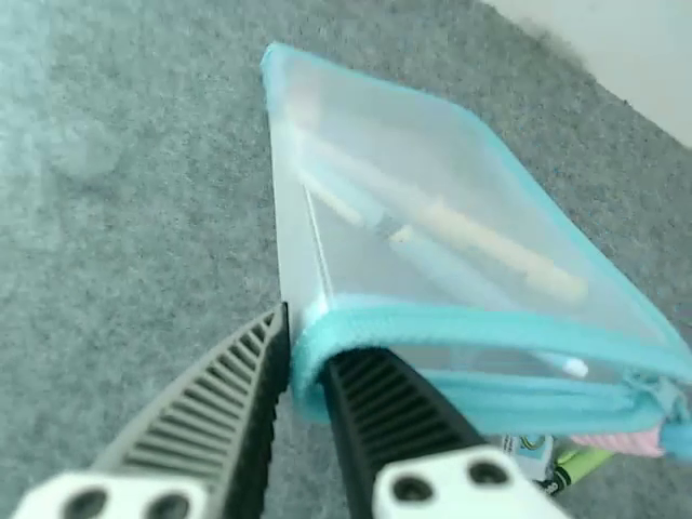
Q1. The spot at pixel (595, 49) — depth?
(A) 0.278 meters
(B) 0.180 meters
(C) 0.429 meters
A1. A

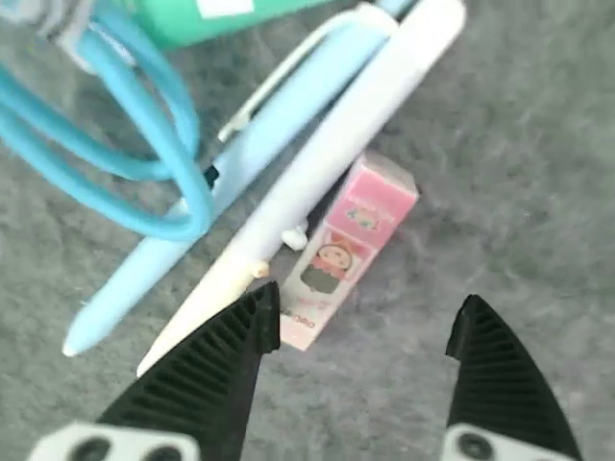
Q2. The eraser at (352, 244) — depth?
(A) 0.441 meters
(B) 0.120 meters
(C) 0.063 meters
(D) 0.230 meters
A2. B

